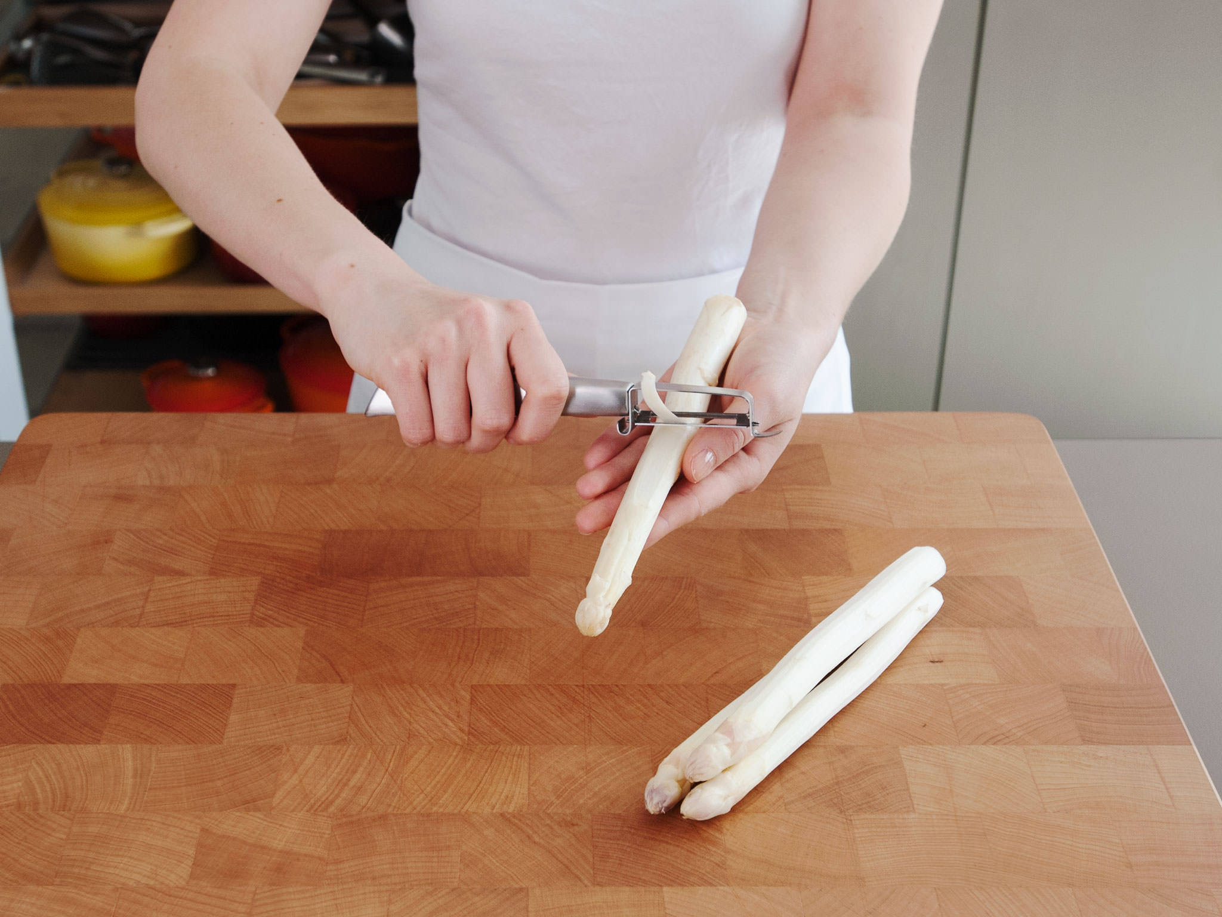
- 3D dist the white asparagus spear seen at column 660, row 462 to the vegetable peeler seen at column 623, row 406: 3.8 cm
- object length the vegetable peeler: 22.4 cm
- physical length of the white asparagus spear seen at column 660, row 462: 20.5 cm
- required jaw opening for the white asparagus spear seen at column 660, row 462: 2.1 cm
- the white asparagus spear seen at column 660, row 462/the white apron farther from lens: the white apron
